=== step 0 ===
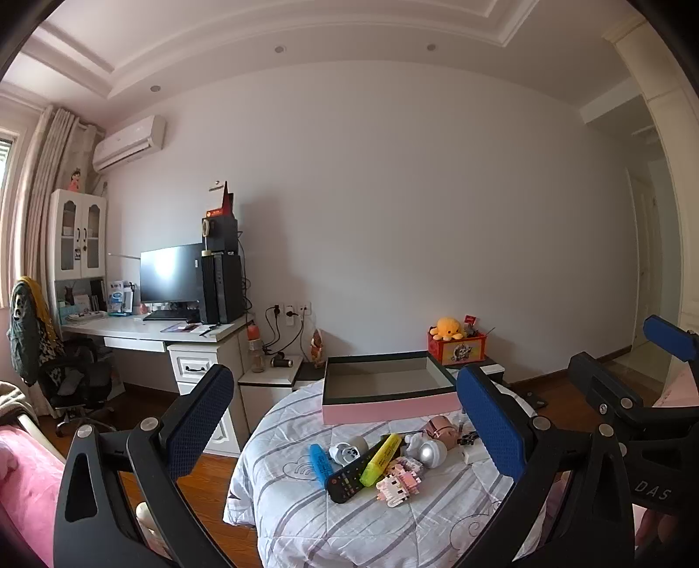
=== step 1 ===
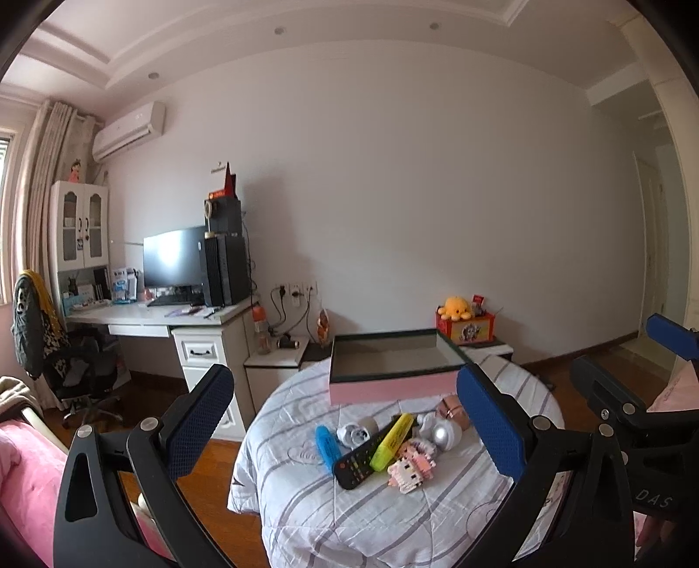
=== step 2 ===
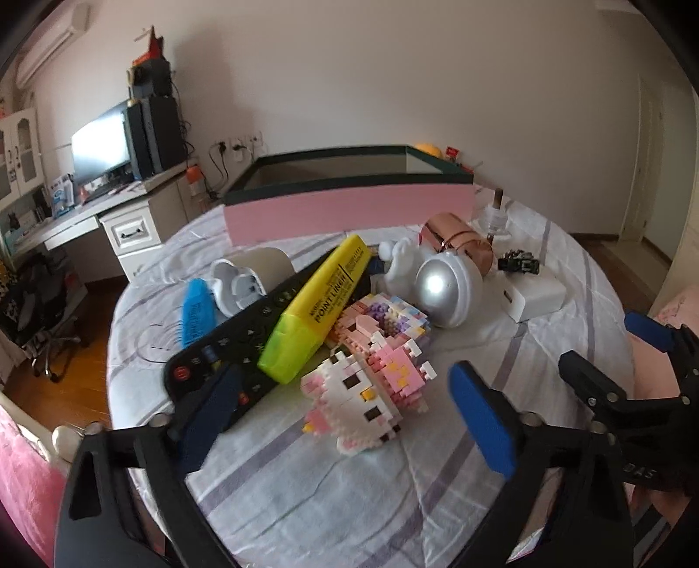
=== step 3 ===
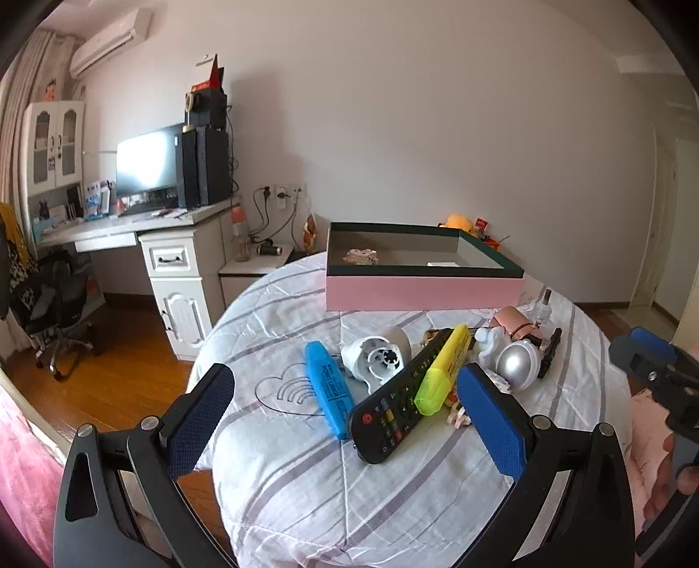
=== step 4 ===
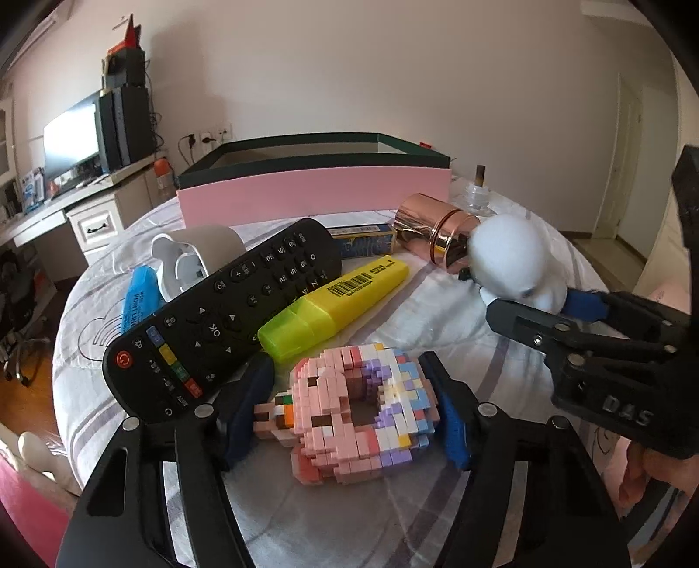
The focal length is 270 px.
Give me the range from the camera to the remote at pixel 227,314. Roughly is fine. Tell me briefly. Around 0.1 metres.
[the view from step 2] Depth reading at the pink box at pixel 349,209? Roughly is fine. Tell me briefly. Close to 0.3 metres.
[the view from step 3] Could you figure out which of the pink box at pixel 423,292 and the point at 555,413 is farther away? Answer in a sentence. My answer is the pink box at pixel 423,292.
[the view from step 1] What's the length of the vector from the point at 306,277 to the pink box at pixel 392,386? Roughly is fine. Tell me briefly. Close to 1.2 metres.
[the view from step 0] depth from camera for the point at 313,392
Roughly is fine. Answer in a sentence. It's roughly 0.6 metres from the lens.
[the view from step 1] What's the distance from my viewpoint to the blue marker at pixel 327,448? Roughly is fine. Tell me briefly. Estimated at 0.3 metres.
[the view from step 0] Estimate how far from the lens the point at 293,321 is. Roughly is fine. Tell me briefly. About 1.6 metres.
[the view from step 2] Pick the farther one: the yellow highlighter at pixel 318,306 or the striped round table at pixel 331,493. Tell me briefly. The yellow highlighter.
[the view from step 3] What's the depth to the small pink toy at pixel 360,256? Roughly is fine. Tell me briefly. Maybe 0.4 metres.
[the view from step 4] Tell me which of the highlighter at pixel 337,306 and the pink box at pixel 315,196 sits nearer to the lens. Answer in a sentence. The highlighter is the nearer one.
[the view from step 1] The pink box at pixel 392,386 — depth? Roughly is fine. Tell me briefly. 0.5 metres or so.
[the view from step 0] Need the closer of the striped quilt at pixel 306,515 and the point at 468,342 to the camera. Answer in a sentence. The striped quilt at pixel 306,515 is the nearer one.
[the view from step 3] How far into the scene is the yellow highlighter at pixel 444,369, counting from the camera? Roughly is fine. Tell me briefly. Somewhere near 0.2 metres.
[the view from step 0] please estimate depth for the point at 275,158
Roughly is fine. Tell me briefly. Roughly 1.6 metres.
